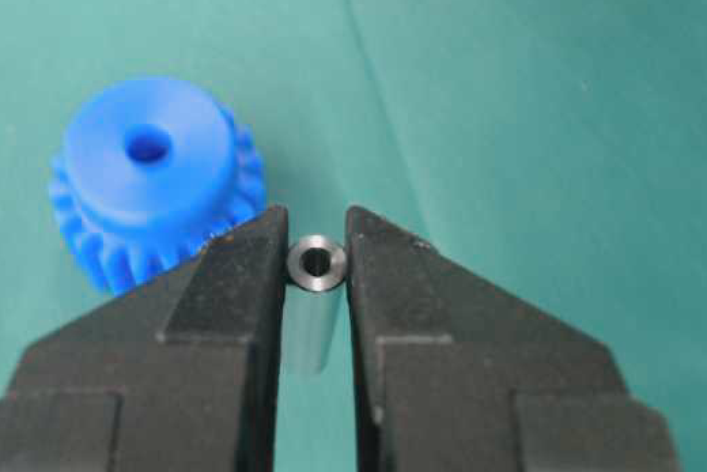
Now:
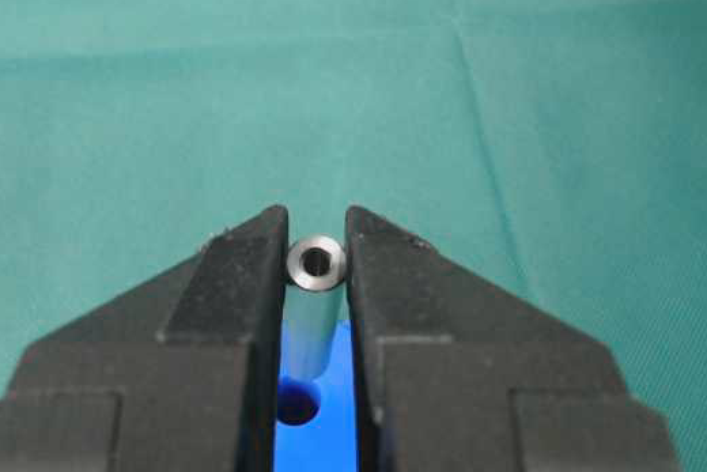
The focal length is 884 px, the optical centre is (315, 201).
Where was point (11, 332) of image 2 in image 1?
out of view
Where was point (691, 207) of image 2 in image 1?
[524, 6]
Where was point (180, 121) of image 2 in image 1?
out of view
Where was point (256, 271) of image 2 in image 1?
on the gripper
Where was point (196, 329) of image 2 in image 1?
on the gripper
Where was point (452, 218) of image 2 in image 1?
[308, 28]
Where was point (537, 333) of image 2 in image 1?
on the gripper
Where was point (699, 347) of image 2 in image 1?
[529, 116]
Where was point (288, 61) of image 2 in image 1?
out of view
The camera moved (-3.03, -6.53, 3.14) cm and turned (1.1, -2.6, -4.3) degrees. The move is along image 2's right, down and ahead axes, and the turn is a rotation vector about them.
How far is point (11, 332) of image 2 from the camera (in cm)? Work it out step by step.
In image 1: out of view, so can't triangulate
Depth by eye: about 28.2 cm
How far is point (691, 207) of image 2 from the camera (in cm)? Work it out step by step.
In image 1: (524, 6)
Lens distortion: small
Without the rotation = (524, 6) rotated by (-1.1, 2.6, 4.3) degrees = (580, 39)
Parallax in y = 39 - 207 = -168 px
Pixels from centre = 39 - 201 = -162 px
Depth = (focal length * move down - pixels from centre * move ahead) / parallax = (884 * (-6.53) - (-162) * 3.14) / (-168) = (-5772.52 - (-508.68)) / (-168) = -5263.84 / (-168) = 31.3 cm
